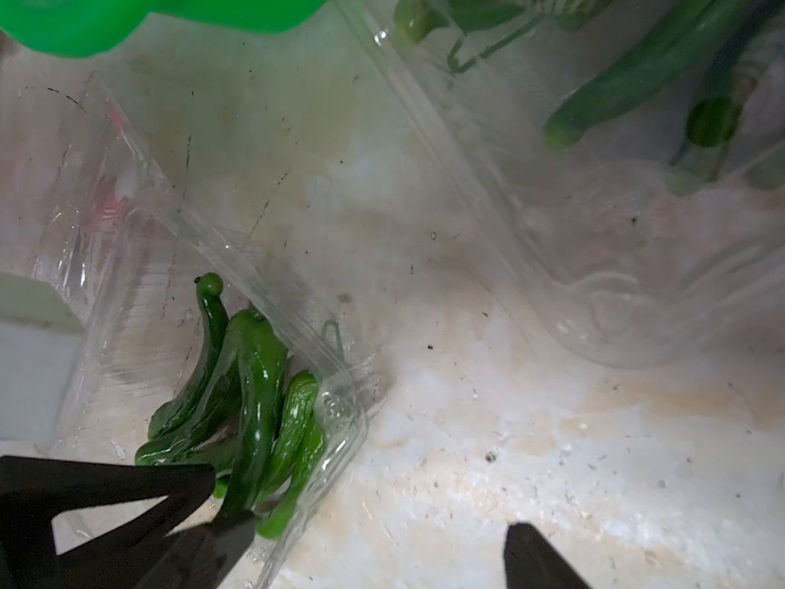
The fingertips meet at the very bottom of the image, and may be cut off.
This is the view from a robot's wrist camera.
(1) Question for the scene: gripper goes 0.16 m ahead in its facing direction — is the green basket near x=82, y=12 still beyond it? True or false?
Solution: False.
(2) Is the gripper more to the left than the green basket is? True or false?
Solution: False.
(3) Is the container near x=675, y=150 leftward or rightward of the gripper?
Solution: Right.
(4) Please tell me how far I should go up or down in the gripper's frame to center on the container near x=675, y=150.
Solution: Up by 0.069 m.
(5) If we only count the gripper's forward direction, how far is the container near x=675, y=150 from the fingertips?
Solution: 0.078 m.
